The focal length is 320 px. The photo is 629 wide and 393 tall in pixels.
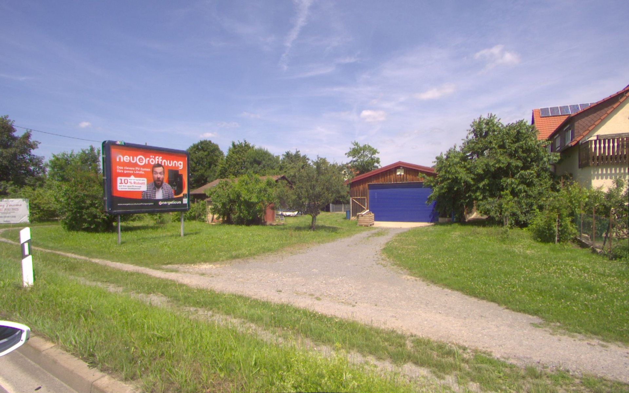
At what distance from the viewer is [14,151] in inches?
1055

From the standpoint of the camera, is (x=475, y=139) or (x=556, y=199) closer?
(x=556, y=199)

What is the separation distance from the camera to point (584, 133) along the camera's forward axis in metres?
17.4

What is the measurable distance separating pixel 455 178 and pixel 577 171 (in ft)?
20.5

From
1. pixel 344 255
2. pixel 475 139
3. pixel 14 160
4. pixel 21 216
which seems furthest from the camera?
pixel 14 160

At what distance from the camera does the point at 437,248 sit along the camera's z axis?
11425 mm

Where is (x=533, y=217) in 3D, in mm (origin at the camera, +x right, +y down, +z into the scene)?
(11863, 809, 17431)

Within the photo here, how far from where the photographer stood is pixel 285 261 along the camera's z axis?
35.0ft

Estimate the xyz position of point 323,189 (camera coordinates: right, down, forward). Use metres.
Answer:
(0.54, -0.77, 19.26)

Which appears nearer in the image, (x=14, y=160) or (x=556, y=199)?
(x=556, y=199)

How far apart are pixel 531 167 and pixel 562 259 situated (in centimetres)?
1248

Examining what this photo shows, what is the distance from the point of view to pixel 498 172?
19.6 meters

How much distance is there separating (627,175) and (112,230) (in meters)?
26.3

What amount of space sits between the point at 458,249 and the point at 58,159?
218 ft

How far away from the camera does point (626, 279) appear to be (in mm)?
6873

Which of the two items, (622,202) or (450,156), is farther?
(450,156)

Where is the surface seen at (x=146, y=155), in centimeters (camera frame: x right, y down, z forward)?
(-733, -196, 1399)

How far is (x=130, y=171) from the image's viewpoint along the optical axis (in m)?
13.4

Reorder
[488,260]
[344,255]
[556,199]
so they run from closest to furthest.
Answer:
[488,260] < [344,255] < [556,199]

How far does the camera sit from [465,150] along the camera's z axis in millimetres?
20588

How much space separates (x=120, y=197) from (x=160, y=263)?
489cm

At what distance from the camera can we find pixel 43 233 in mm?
17297

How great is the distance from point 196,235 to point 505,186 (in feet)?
56.2
